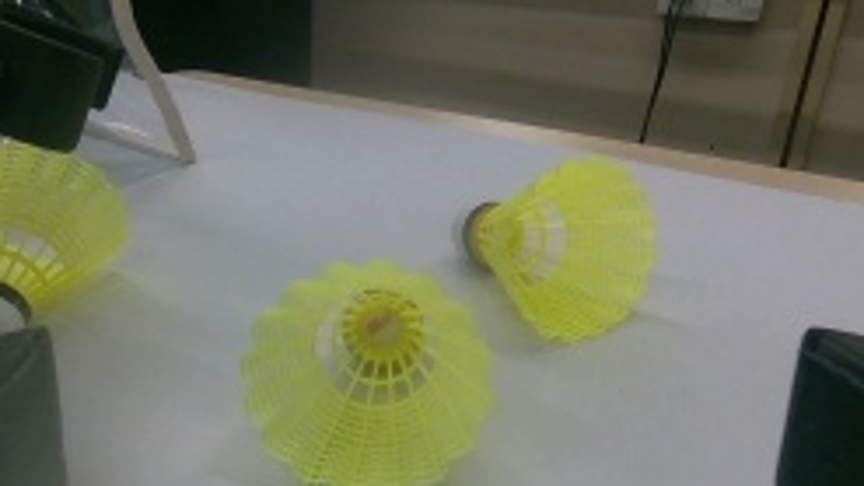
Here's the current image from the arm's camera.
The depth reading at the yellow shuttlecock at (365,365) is 24cm.
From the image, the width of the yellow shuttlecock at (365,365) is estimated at 6cm.
